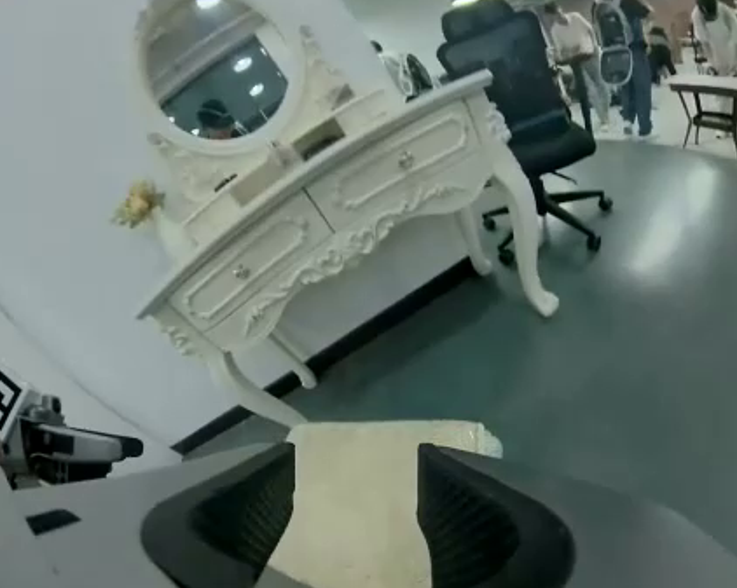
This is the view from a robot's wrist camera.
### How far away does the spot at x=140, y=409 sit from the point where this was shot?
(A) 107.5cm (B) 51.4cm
(A)

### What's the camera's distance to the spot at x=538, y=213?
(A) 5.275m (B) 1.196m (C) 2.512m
(B)

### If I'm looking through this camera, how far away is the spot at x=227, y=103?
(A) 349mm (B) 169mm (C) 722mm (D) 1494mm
(C)

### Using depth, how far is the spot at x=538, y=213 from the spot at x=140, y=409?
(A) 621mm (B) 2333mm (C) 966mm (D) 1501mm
(B)

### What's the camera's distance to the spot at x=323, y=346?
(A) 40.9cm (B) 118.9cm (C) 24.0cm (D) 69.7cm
(B)

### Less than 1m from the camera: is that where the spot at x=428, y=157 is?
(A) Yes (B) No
(A)

